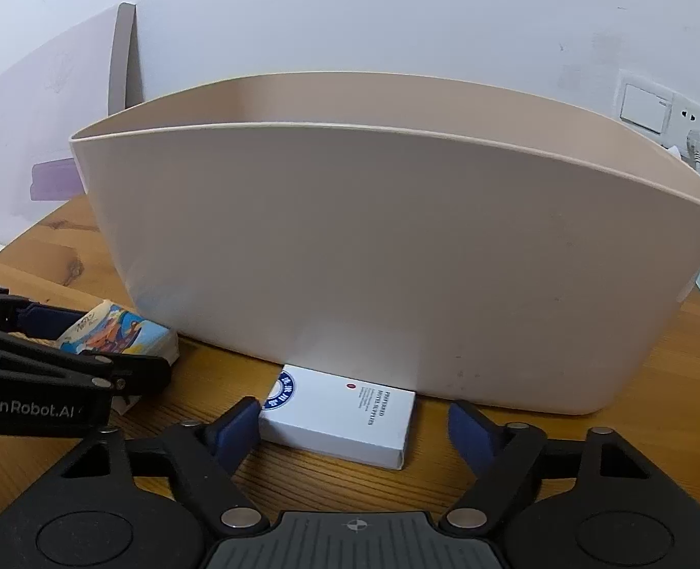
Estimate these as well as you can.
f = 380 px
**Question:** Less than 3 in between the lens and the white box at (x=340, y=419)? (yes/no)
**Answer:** no

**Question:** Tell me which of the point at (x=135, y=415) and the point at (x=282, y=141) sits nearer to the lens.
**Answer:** the point at (x=282, y=141)

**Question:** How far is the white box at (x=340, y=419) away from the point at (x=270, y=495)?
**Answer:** 1.6 in

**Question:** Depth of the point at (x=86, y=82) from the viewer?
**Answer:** 20.3 in

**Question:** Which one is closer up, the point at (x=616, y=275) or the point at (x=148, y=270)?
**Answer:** the point at (x=616, y=275)

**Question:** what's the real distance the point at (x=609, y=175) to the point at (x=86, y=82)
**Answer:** 31.3 in

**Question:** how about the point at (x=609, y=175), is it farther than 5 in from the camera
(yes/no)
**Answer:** no

